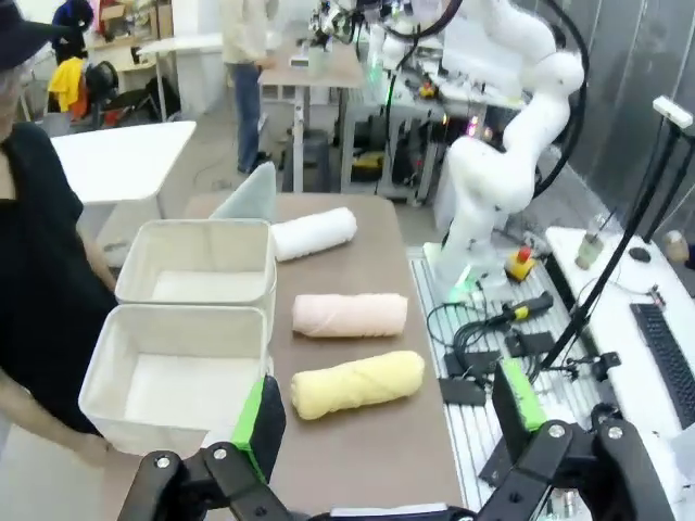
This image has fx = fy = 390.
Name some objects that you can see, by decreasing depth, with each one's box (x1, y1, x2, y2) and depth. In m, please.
- white table: [138, 33, 223, 122], 3.138 m
- yellow cloth: [48, 58, 83, 112], 2.514 m
- white table: [341, 64, 526, 203], 2.151 m
- white table: [52, 122, 195, 217], 1.226 m
- black computer mouse: [629, 247, 650, 263], 1.173 m
- red emergency stop button: [517, 246, 532, 264], 1.099 m
- clear plastic bottle: [576, 214, 609, 270], 1.043 m
- white rolled towel: [271, 207, 357, 262], 0.904 m
- white plastic bin: [116, 219, 277, 338], 0.841 m
- white table: [546, 227, 695, 439], 0.770 m
- pink rolled towel: [293, 294, 407, 338], 0.723 m
- white plastic bin: [78, 305, 268, 457], 0.653 m
- yellow rolled towel: [291, 351, 425, 420], 0.634 m

